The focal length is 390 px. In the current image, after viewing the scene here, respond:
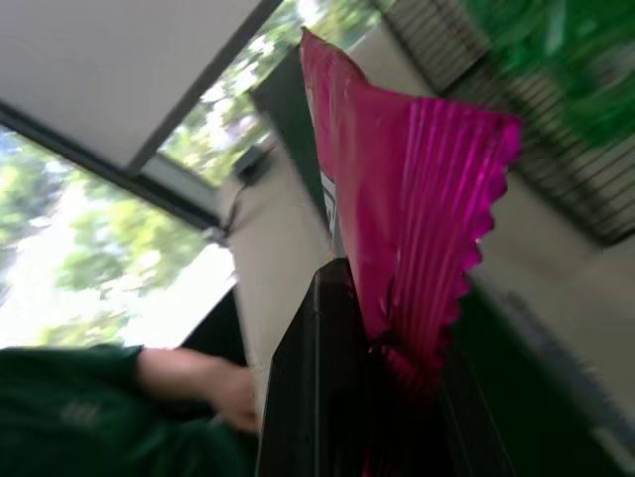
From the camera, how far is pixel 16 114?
2.337ft

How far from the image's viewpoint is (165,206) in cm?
94.6

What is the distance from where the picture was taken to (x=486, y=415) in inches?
2.38

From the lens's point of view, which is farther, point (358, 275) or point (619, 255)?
point (619, 255)

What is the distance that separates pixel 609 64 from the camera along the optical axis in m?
0.255

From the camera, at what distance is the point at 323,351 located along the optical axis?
61 millimetres

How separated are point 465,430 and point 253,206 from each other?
0.584 metres

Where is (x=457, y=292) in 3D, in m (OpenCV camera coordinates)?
(0.020, 0.007, 0.054)

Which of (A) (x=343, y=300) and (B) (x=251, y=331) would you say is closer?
(A) (x=343, y=300)

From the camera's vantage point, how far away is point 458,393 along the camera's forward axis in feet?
0.205

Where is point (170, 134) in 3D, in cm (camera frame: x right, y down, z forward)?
(-29.8, -21.9, 79.5)

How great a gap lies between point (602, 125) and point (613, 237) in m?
0.087

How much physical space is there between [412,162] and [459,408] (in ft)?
0.127

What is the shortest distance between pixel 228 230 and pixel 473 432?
61.1cm

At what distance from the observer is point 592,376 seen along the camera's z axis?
0.797ft

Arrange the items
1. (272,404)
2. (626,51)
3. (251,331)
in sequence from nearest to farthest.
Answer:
(272,404)
(626,51)
(251,331)

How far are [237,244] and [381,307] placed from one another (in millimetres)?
560

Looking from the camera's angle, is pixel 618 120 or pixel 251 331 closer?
pixel 618 120

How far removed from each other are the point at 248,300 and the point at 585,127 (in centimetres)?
42.0

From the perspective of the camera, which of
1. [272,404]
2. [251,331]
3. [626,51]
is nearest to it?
[272,404]

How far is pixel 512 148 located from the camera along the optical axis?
0.052 m

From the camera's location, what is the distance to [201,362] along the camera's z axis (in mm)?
689

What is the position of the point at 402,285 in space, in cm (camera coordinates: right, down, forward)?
(1.3, 0.7, 5.8)
